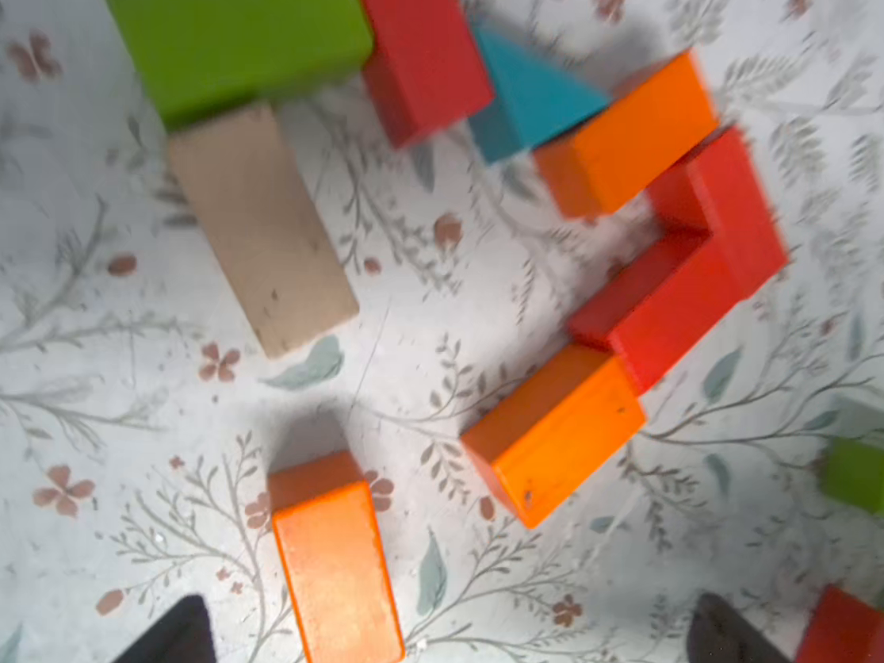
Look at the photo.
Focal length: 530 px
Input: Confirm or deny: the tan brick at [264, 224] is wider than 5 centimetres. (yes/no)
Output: no
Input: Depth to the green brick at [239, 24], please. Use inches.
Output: approx. 5.4 inches
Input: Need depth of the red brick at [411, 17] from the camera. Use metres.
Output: approx. 0.154 metres
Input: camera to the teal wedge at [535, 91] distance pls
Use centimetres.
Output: approx. 17.0 centimetres
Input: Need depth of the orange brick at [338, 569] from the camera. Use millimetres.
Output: approx. 160 millimetres
